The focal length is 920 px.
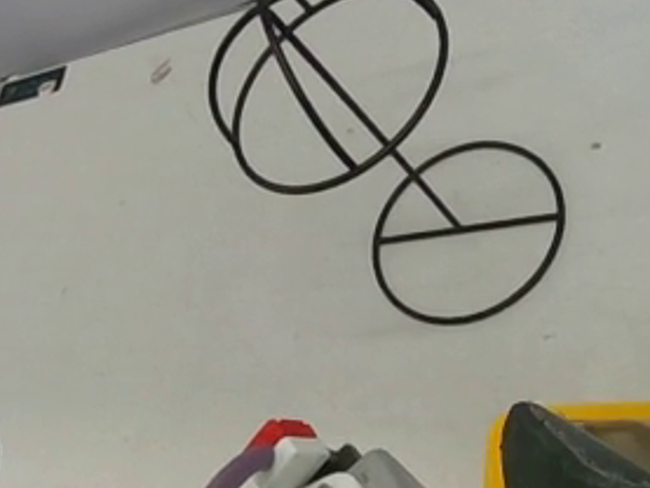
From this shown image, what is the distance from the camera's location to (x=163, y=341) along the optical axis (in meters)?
0.77

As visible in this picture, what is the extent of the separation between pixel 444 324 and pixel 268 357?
14.4 cm

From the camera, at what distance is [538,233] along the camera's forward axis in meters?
0.63

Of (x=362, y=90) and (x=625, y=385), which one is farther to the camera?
(x=362, y=90)

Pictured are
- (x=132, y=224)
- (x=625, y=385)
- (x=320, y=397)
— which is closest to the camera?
(x=625, y=385)

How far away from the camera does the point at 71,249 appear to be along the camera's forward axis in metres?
0.89

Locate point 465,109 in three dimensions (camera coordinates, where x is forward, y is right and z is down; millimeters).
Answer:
(717, 107, -102)

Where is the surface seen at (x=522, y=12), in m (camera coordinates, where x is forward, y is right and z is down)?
(0.734, 0.152, -0.177)

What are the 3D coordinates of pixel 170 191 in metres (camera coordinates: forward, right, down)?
(0.849, -0.143, -0.048)

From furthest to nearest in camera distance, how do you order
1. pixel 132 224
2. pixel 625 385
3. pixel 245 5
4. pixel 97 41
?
pixel 97 41, pixel 245 5, pixel 132 224, pixel 625 385

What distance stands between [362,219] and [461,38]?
0.551 ft

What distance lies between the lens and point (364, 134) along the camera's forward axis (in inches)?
29.86

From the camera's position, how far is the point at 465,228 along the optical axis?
66.5 centimetres

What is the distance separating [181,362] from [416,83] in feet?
0.97

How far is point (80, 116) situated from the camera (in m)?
0.98

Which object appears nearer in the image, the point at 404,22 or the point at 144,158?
the point at 404,22

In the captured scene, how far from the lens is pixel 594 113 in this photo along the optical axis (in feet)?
2.15

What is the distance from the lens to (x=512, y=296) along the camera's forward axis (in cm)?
61.9

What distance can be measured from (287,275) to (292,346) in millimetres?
62

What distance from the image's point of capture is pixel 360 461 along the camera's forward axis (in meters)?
0.25

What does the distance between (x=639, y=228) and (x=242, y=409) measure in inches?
12.22

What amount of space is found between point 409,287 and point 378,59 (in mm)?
222
